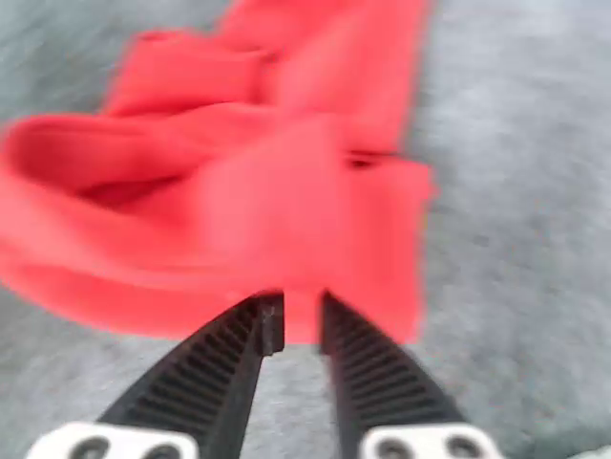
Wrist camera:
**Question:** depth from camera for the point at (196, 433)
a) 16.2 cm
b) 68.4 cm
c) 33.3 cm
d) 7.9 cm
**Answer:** d

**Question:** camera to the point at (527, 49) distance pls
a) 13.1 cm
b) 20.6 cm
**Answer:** b

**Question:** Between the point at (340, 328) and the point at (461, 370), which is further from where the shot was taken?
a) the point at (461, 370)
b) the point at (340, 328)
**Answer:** a

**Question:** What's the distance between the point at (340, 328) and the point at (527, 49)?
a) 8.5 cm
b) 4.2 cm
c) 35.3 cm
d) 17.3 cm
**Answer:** d

